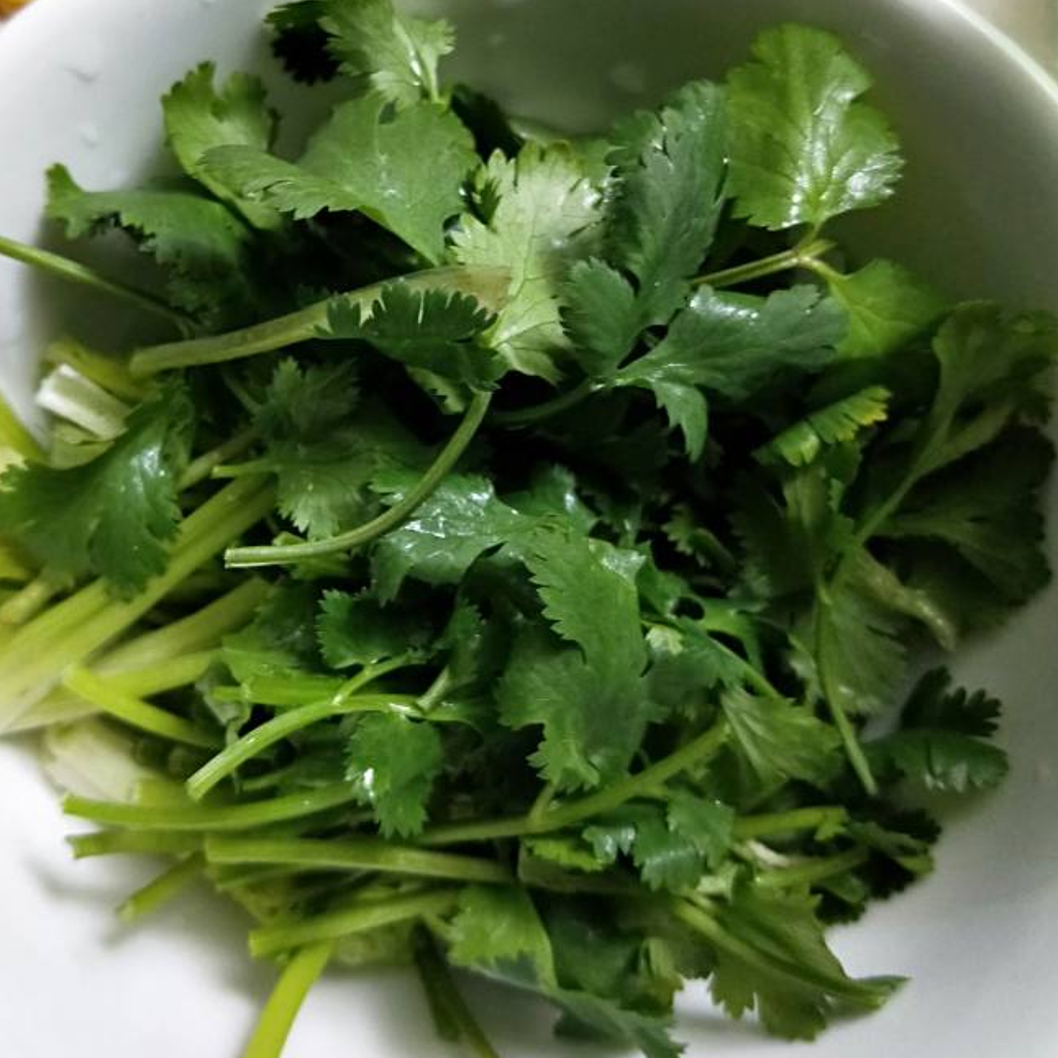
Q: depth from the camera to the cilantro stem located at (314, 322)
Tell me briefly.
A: Depth: 272 mm.
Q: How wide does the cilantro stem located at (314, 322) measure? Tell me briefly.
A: I'd put it at 3 mm.
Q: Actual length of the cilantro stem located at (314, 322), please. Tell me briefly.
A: Around 45 mm long.
